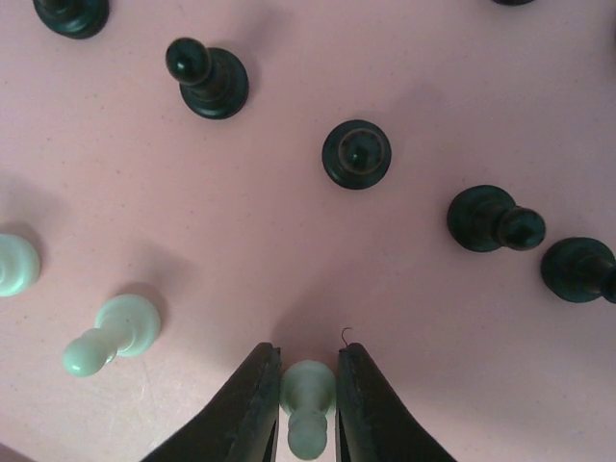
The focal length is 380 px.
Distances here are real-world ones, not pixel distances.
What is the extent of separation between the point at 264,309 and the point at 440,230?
48 millimetres

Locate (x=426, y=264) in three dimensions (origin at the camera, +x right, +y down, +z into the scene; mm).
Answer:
(29, 8, 93)

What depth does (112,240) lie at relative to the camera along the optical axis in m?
0.10

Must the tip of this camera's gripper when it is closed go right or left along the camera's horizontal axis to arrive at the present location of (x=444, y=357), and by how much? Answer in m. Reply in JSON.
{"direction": "right", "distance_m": 0.034}

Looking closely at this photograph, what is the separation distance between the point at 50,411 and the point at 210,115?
0.09 metres

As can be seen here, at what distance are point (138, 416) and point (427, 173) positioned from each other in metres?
0.10

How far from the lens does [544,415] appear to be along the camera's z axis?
0.10 m

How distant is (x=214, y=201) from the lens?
0.09m

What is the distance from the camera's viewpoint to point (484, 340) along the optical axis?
9.5cm

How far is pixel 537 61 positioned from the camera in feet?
0.28

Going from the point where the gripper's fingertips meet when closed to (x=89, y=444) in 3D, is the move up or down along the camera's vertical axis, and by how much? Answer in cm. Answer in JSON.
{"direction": "down", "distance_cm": 2.5}

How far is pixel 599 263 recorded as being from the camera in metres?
0.08

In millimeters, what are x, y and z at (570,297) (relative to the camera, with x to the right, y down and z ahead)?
(62, 16, 89)

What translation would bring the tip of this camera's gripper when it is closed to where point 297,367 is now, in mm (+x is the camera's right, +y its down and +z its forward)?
(-4, 0, -1)

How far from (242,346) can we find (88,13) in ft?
0.28

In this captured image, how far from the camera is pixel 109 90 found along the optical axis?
0.09 meters

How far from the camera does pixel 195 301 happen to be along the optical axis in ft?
0.32

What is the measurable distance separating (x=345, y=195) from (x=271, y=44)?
3.9 cm

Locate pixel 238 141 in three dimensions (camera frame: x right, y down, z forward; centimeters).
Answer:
(-1.7, -2.1, 9.1)

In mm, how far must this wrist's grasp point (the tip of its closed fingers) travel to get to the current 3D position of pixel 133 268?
52

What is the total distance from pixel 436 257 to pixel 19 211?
0.347 ft

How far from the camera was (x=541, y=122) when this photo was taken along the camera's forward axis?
0.287 ft
